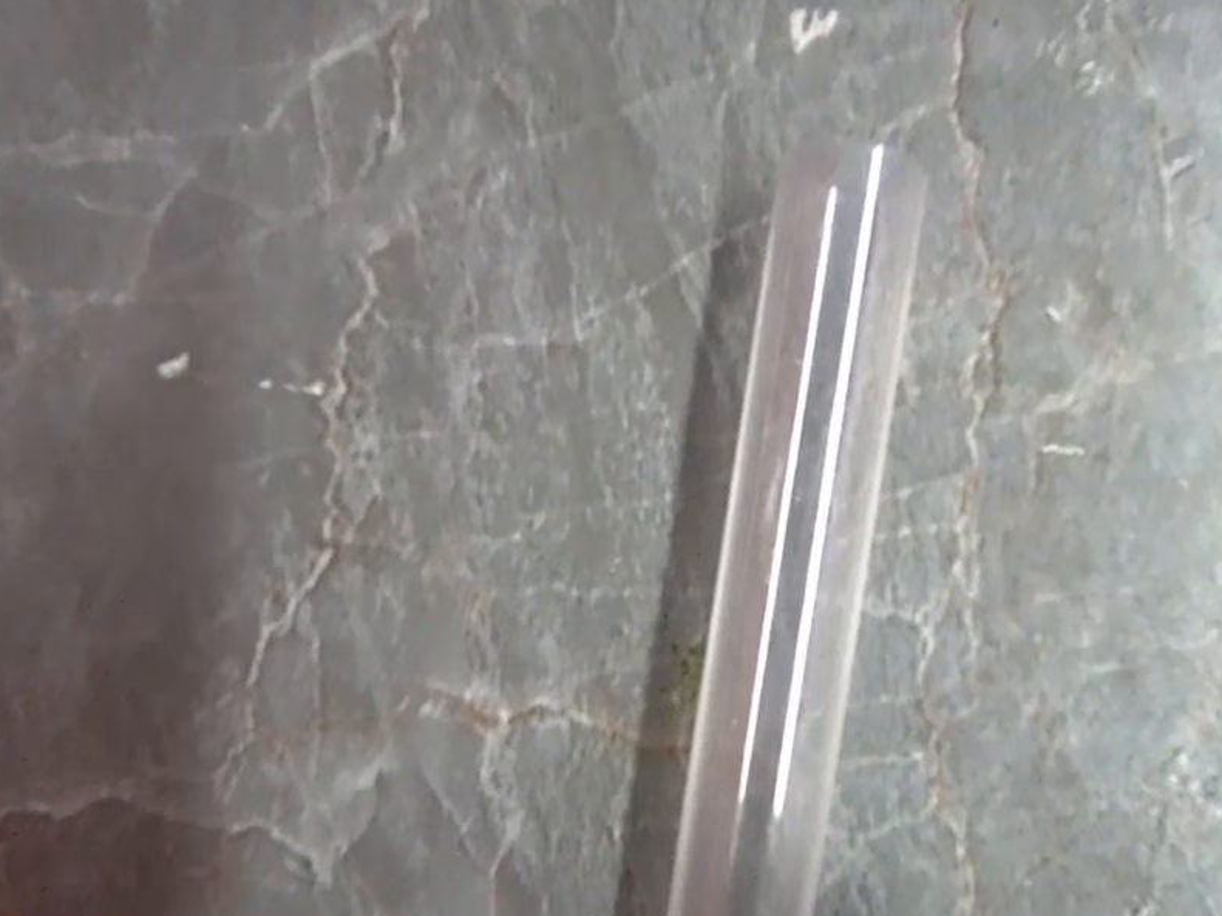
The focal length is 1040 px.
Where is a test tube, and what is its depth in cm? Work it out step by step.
Pixel: (847, 217)
Edges: (687, 778), (831, 801)
Span in the image = sqrt((831 - 687)^2 + (801 - 778)^2) = 146 px
Physical span: about 1.6 cm
Distance from the camera = focal length * physical span / span in the image = 1040 * 1.6 / 146 = 11.4 cm
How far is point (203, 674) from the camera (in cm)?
11.8
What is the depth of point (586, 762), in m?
0.114
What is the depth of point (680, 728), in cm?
11.4
